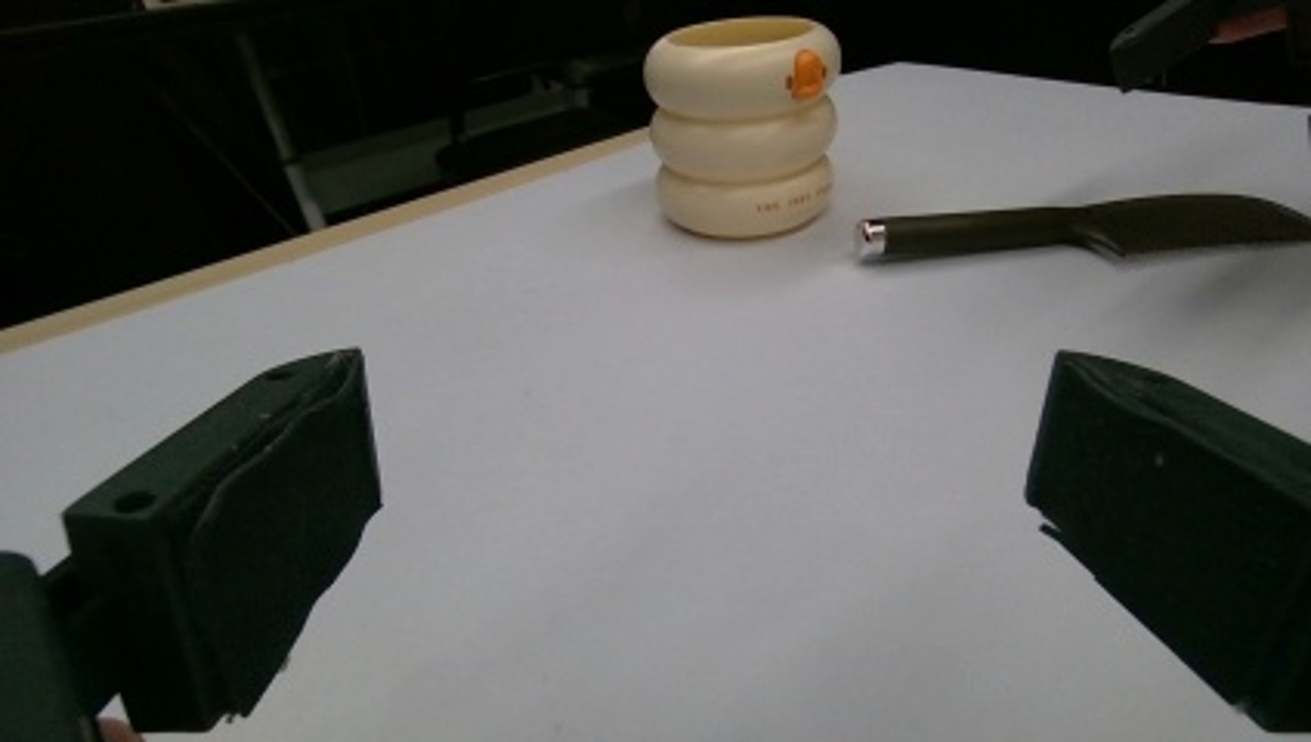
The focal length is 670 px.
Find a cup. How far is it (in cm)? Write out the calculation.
Position in the image: (740, 72)
Opposite edges: (650, 126), (836, 126)
Size in the image = 836 - 650 = 186 px
Physical size: about 9.8 cm
Depth = focal length * physical size / size in the image = 670 * 9.8 / 186 = 35.3 cm
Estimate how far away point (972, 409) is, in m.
0.246
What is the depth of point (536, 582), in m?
0.202
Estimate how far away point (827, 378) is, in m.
0.269
